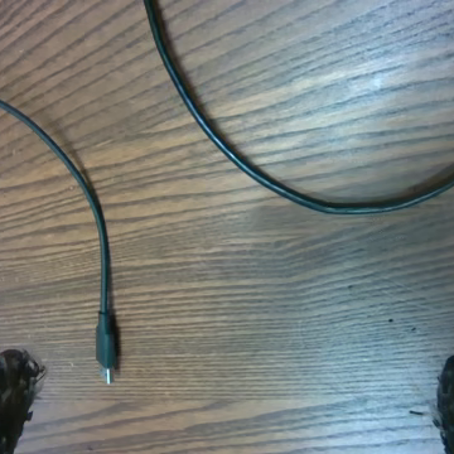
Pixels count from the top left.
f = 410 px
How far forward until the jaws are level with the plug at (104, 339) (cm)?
13.0 centimetres.
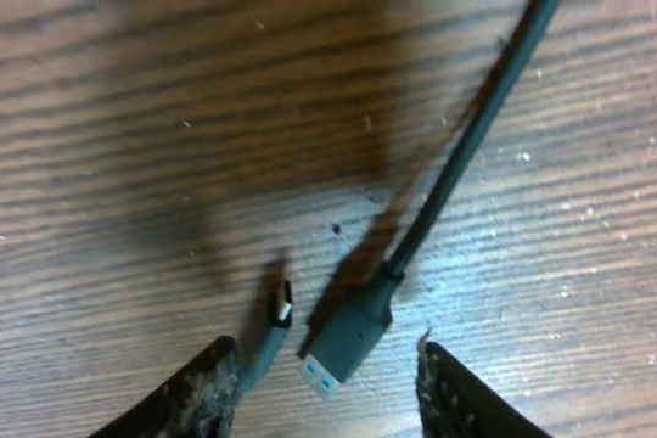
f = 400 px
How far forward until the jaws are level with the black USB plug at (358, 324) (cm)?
1.0 centimetres.
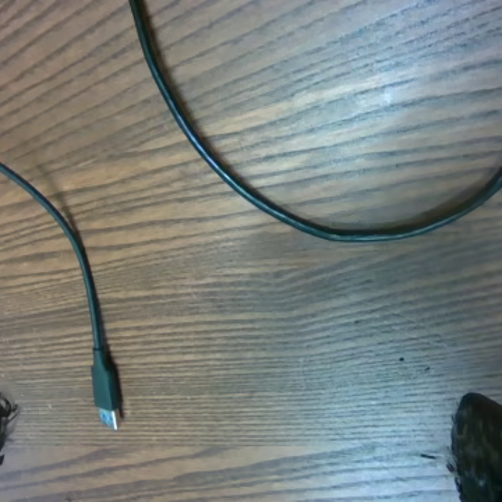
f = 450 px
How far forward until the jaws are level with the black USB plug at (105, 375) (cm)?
12.9 centimetres.
